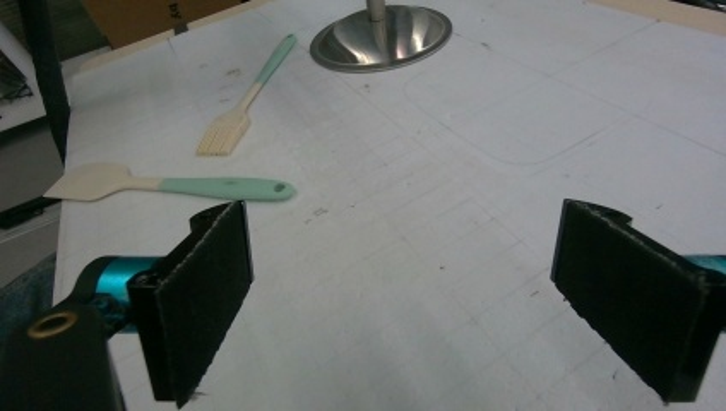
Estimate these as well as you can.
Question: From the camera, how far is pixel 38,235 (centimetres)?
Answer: Close to 120.1 cm.

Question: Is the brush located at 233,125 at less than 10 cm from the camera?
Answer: nope

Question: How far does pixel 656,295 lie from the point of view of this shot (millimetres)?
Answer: Somewhere near 64 mm.

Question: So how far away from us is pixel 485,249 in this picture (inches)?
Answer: It's 7.7 in away.

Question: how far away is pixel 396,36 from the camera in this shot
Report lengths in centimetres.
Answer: 36.2 cm.

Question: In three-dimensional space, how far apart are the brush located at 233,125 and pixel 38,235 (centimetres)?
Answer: ~131.0 cm

